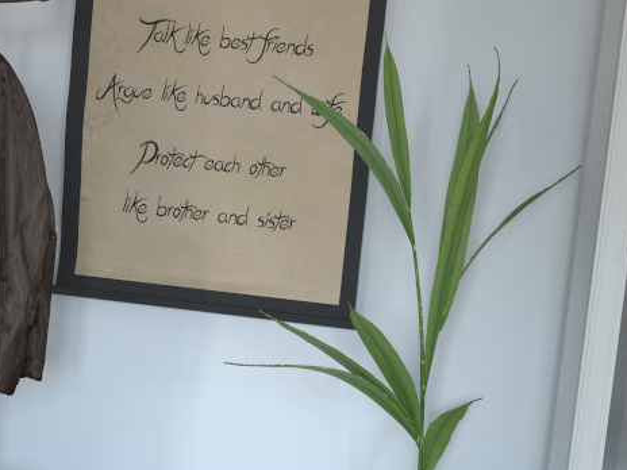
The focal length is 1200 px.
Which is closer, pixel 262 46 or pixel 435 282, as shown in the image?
pixel 435 282

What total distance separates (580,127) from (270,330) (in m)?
0.89

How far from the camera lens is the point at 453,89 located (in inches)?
112

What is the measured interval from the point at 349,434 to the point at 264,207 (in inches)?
23.6

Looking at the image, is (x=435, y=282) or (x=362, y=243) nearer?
(x=435, y=282)

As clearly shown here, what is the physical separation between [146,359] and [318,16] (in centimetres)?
95

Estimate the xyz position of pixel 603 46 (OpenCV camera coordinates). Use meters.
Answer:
(0.61, -0.39, 2.52)

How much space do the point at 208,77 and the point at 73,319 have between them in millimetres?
704

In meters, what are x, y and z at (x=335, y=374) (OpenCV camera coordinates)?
(0.04, 0.28, 2.39)

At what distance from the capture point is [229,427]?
9.83 ft

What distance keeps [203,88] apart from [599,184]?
42.3 inches

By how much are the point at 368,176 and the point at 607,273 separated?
0.89m

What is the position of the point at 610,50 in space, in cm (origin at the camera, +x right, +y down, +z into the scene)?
(58, -36, 234)

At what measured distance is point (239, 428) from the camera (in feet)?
9.81

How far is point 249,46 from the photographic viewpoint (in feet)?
9.47

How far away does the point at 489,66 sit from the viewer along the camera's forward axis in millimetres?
2837

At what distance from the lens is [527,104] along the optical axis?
9.28 feet

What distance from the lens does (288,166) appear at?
289 cm

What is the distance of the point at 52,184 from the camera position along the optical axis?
302 cm

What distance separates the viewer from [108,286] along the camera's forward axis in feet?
9.80

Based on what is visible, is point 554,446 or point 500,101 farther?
point 500,101
